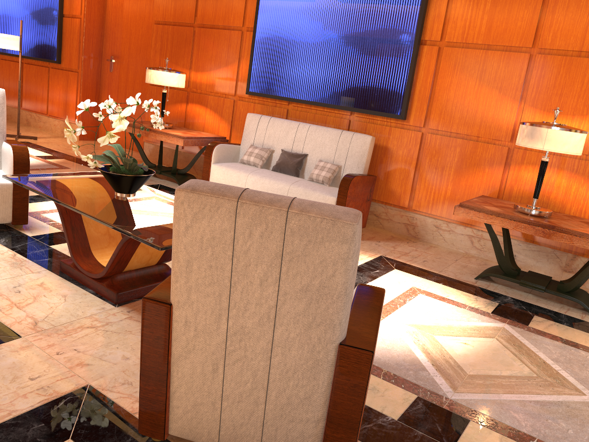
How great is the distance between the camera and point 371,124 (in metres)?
5.18

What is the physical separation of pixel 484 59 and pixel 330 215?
374 centimetres

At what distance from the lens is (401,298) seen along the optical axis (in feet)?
11.3

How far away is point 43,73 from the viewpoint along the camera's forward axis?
8.36 meters

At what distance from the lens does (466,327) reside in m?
3.13

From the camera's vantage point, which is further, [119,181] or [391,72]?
[391,72]

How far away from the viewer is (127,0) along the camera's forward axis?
7.60 metres

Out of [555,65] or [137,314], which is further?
[555,65]

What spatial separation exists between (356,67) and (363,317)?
12.9 ft

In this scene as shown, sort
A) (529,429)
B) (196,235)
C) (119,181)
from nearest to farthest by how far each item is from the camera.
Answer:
(196,235) < (529,429) < (119,181)

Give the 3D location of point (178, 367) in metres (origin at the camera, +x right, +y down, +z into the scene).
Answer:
(-0.37, 0.54, 1.65)

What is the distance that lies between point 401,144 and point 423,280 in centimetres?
163

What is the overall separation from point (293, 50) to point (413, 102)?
1.50 metres

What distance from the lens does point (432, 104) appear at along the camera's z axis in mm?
4806

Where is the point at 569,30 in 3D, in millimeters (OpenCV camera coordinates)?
(2226, -1377, 4122)

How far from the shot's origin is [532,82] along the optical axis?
431 centimetres

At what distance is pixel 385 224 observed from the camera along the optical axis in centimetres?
525

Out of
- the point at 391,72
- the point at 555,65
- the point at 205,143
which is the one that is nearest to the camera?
the point at 555,65

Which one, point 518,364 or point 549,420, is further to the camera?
point 518,364

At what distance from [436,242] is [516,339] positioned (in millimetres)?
1947

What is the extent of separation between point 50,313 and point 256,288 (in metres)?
1.58

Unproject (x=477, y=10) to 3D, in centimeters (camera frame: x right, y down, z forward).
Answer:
(161, -168, 450)

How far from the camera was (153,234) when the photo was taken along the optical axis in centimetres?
246
